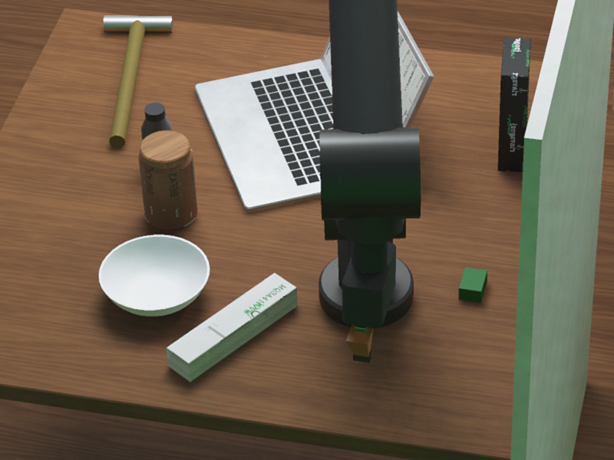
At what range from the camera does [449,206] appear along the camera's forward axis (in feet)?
10.653

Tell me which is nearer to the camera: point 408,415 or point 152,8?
point 408,415

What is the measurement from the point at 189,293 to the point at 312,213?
9.68 inches

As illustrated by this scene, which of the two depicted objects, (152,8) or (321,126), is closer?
(321,126)

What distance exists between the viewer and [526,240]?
2601 millimetres

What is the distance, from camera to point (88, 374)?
3.011 meters

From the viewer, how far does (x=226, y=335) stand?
300.7cm

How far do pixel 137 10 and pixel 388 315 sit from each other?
196.1 cm

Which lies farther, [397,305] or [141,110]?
[141,110]

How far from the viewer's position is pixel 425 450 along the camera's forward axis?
2.896 m

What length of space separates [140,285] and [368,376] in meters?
0.371

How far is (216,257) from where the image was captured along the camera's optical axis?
3180 millimetres

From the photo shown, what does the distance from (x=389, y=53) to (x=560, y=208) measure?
502mm

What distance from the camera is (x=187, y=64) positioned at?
3525mm

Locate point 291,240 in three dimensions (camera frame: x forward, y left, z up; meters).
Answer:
(3.203, 0.023, -0.015)

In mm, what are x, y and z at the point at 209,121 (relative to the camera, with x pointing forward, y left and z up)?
(3397, 150, 167)

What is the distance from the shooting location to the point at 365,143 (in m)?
2.418
